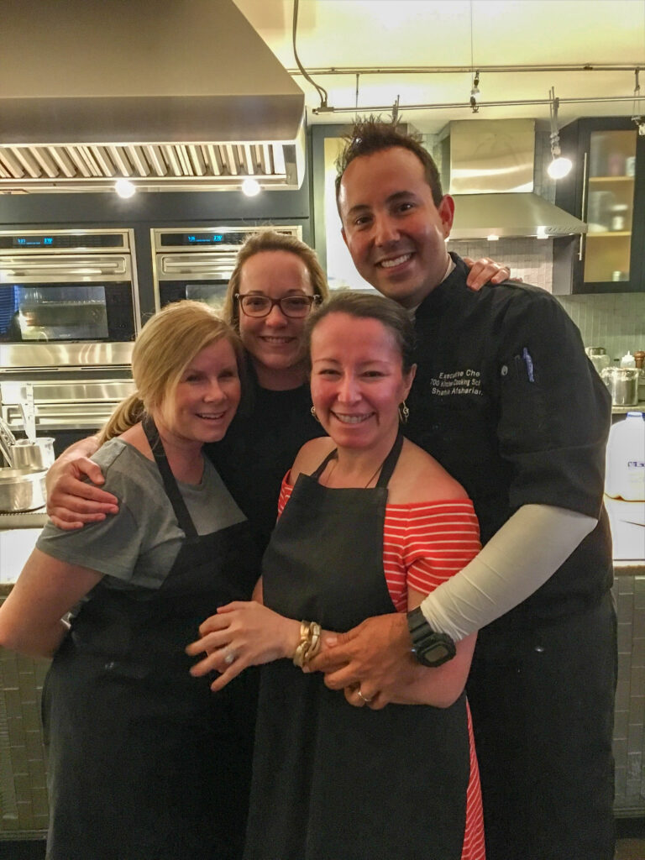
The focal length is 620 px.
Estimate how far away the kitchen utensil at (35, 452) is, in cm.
210.5
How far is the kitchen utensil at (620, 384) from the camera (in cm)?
390.8
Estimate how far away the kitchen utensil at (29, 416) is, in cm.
284.2
